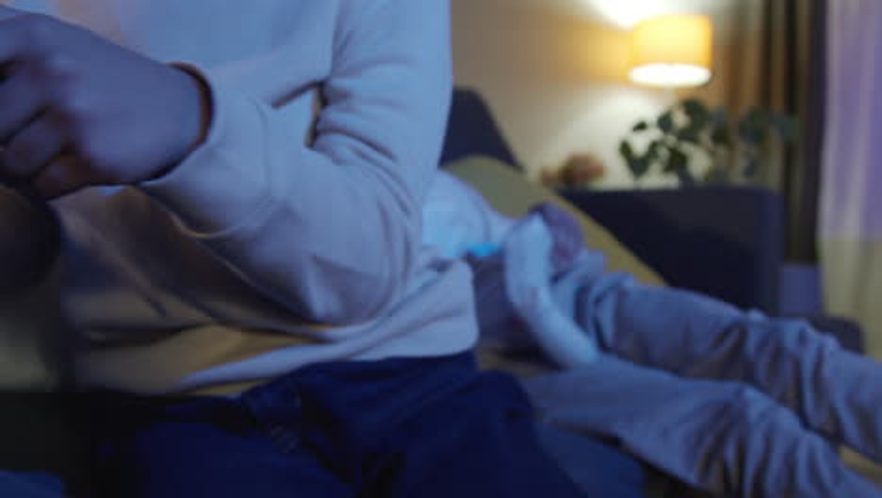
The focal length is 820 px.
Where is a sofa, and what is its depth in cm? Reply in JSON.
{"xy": [668, 223], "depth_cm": 182.0}
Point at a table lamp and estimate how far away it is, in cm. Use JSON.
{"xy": [671, 51], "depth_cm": 262.6}
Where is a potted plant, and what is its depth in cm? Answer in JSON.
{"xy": [705, 144], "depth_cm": 260.0}
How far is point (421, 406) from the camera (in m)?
0.98
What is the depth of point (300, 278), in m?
0.88
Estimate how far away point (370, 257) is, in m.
0.90
